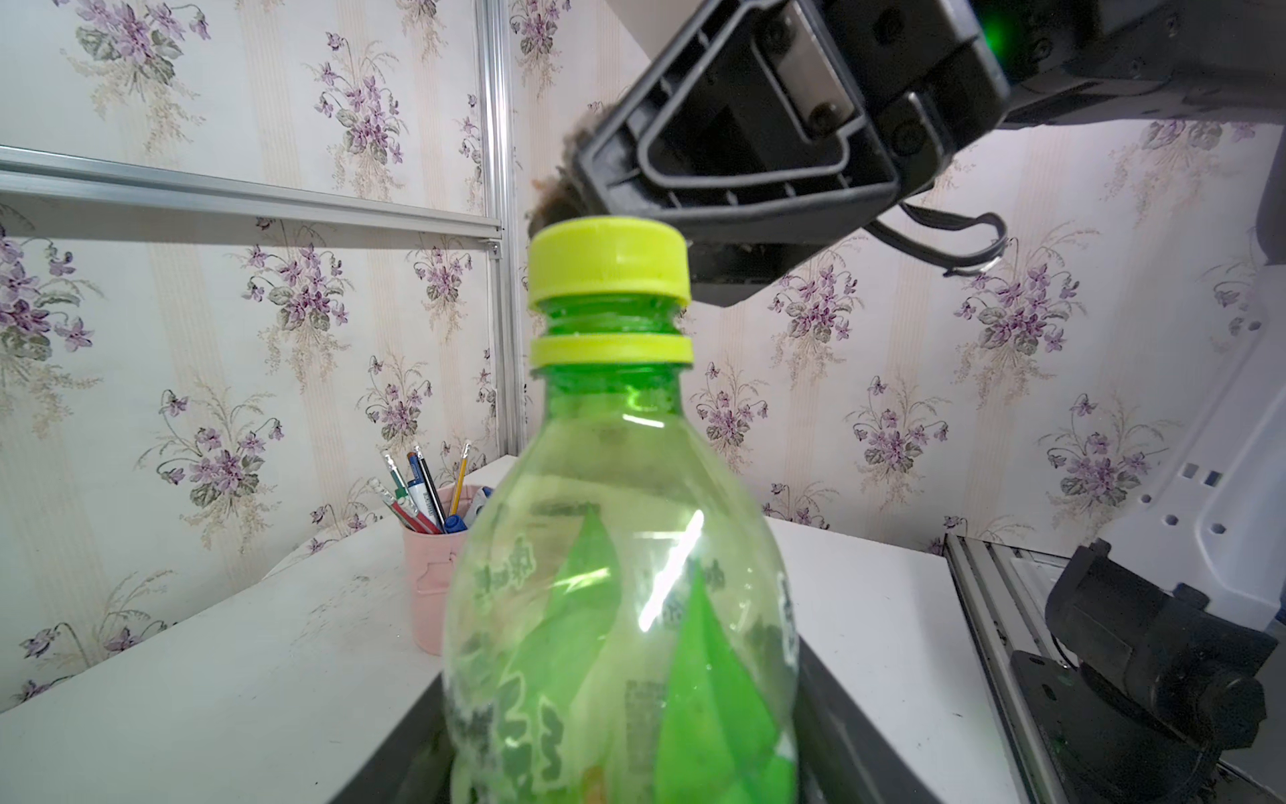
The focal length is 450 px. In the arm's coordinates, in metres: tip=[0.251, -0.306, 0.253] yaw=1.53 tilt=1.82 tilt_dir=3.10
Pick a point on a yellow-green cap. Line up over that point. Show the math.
Yellow-green cap: pixel (607, 262)
Spot straight below the gripper: (635, 651)
Offset right in the picture ≈ -0.006 m
Offset up in the picture ≈ -0.007 m (as if seen from straight overhead; perspective puts the point's pixel above the landing spot)
Picture right, in the arm's axes = (cos(yaw), sin(yaw)) = (cos(1.53), sin(1.53)) = (0.041, 0.999)
Picture up, in the arm's axes = (-sin(yaw), cos(yaw)) = (-0.999, 0.041)
Move = offset right × picture right + offset up × picture up = -0.006 × (0.041, 0.999) + (-0.007) × (-0.999, 0.041) = (0.007, -0.006) m
New position = tip + move = (0.251, -0.306) + (0.007, -0.006) = (0.258, -0.312) m
Distance to move = √(0.007² + (-0.006)²) = 0.009 m
Lined up to begin with (within 0.02 m)? 0.009 < 0.02, so yes
